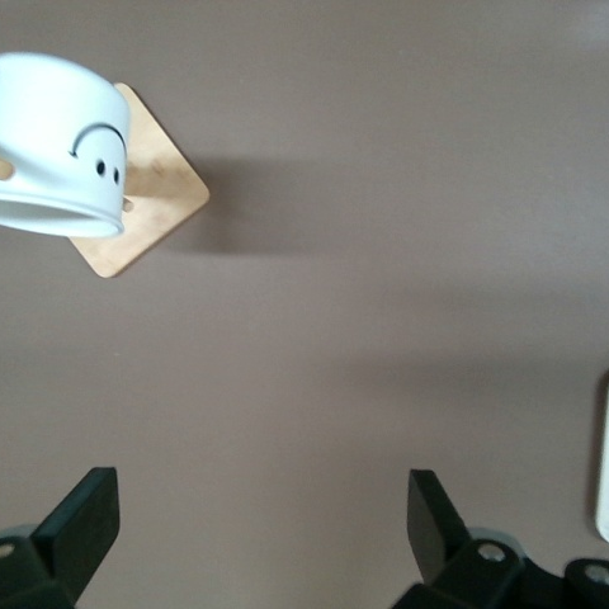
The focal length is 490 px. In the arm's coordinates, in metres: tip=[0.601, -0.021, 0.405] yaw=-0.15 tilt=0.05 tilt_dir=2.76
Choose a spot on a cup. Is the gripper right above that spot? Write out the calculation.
Cup: pixel (46, 114)
Going straight down, the gripper lands at: (303, 336)
Error right in the image ≈ -0.133 m
Error up in the image ≈ 0.166 m
Image right, in the arm's axes = (cos(yaw), sin(yaw)) = (cos(-0.15), sin(-0.15)) = (0.989, -0.149)
Image up, in the arm's axes = (-sin(yaw), cos(yaw)) = (0.149, 0.989)
Move = error right × image right + error up × image up = -0.133 × (0.989, -0.149) + 0.166 × (0.149, 0.989) = (-0.107, 0.184) m
New position = tip + move = (0.601, -0.021) + (-0.107, 0.184) = (0.494, 0.163) m
Distance to move = √((-0.107)² + 0.184²) = 0.213 m
Lined up (within 0.02 m)? 0.213 ≥ 0.02, so no
